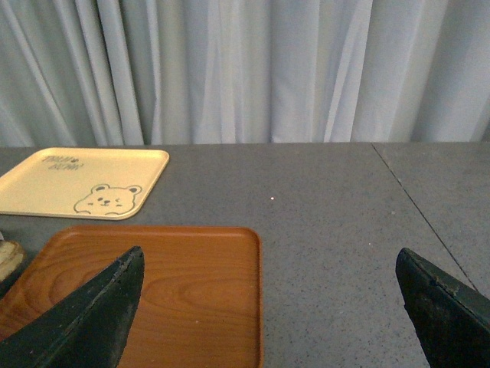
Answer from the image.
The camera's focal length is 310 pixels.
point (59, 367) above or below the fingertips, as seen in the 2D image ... Below.
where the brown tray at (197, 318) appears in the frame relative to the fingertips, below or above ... Below.
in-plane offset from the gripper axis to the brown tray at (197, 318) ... Left by 6.2 cm, down by 22.8 cm.
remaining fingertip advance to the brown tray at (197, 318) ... 14.5 cm.
